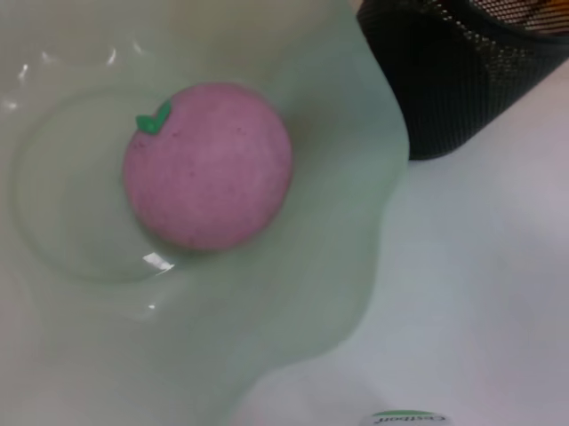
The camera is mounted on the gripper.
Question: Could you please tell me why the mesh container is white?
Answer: The mesh container is actually black, not white.

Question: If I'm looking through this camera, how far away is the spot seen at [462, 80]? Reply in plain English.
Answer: About 20.0 cm.

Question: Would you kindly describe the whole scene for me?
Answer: A round pink object with a small green leaf shape sits on a pale green, translucent dish with a wavy edge. A black mesh container stands beside the dish on a white surface, with something orange visible inside it. At the bottom edge, part of a white item with green marking and dark lettering can be seen.

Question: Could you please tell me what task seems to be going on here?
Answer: It may be placing a round object on a dish or picking it up from there, though no gripper is visible to confirm it.

